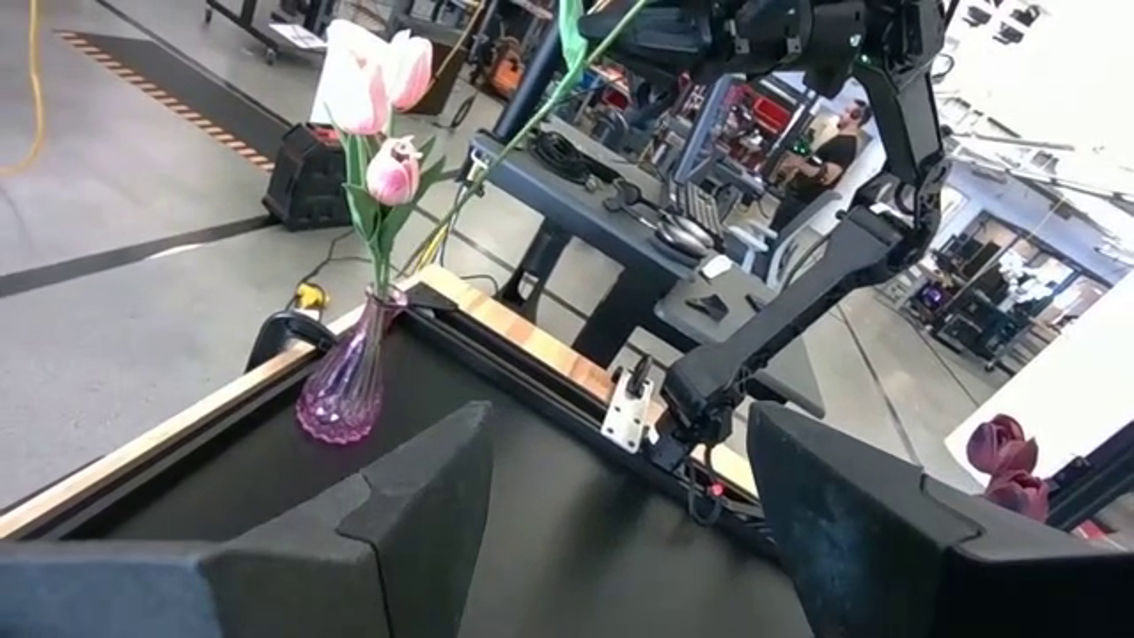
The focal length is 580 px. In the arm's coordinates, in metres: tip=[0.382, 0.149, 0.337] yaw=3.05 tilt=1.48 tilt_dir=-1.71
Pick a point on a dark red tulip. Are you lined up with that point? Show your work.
Dark red tulip: pixel (1017, 490)
Where the gripper would land, going straight down: below the picture
Gap right in the picture ~ 0.315 m
Gap up in the picture ~ 0.181 m
Picture right, in the arm's axes = (cos(yaw), sin(yaw)) = (cos(3.05), sin(3.05)) = (-0.996, 0.091)
Picture up, in the arm's axes = (-sin(yaw), cos(yaw)) = (-0.091, -0.996)
Move = gap right * picture right + gap up * picture up = 0.315 * (-0.996, 0.091) + 0.181 * (-0.091, -0.996) = (-0.330, -0.152) m
Target = tip + move = (0.382, 0.149) + (-0.330, -0.152) = (0.052, -0.003) m
Length of the move = sqrt((-0.330)**2 + (-0.152)**2) = 0.363 m
Lined up (within 0.02 m)? 0.363 >= 0.02, so no
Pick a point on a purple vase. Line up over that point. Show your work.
Purple vase: pixel (341, 397)
Where the gripper would land, going straight down: below the picture
Gap right in the picture ~ -0.091 m
Gap up in the picture ~ 0.318 m
Picture right, in the arm's axes = (cos(yaw), sin(yaw)) = (cos(3.05), sin(3.05)) = (-0.996, 0.091)
Picture up, in the arm's axes = (-sin(yaw), cos(yaw)) = (-0.091, -0.996)
Move = gap right * picture right + gap up * picture up = -0.091 * (-0.996, 0.091) + 0.318 * (-0.091, -0.996) = (0.062, -0.325) m
Target = tip + move = (0.382, 0.149) + (0.062, -0.325) = (0.444, -0.176) m
Length of the move = sqrt(0.062**2 + (-0.325)**2) = 0.331 m
Lined up before the move (within 0.02 m)? 0.331 >= 0.02, so no
